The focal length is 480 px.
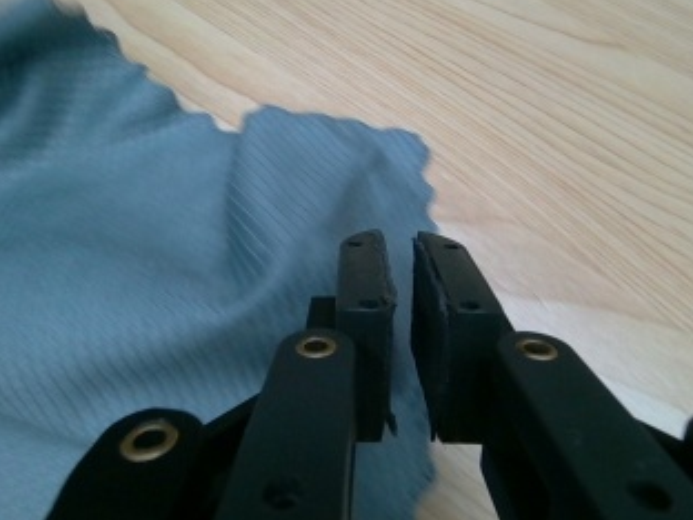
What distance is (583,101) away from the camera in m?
0.169

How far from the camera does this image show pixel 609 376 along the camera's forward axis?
127 mm

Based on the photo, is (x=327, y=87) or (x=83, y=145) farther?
(x=327, y=87)

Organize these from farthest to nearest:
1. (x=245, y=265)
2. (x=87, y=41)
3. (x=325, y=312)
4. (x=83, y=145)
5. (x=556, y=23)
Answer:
1. (x=556, y=23)
2. (x=87, y=41)
3. (x=83, y=145)
4. (x=245, y=265)
5. (x=325, y=312)

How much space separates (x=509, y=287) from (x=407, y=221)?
0.036 metres

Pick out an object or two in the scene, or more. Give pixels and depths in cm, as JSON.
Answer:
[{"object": "cloth", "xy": [56, 267], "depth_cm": 10.9}]

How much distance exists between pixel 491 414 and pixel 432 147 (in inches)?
4.08

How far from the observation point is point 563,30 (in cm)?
18.5

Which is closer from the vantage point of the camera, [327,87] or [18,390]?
[18,390]

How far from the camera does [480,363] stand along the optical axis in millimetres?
75

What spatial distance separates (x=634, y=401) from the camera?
0.125 metres

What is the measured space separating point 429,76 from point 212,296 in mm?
115

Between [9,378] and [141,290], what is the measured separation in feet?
0.096

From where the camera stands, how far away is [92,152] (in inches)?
5.32

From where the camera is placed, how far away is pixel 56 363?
9.7 cm

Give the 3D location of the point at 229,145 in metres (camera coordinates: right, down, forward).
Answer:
(-0.035, -0.035, 0.146)

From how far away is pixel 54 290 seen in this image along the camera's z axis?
0.343 feet

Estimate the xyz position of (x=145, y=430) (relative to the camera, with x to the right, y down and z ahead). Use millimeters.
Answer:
(-25, 21, 60)
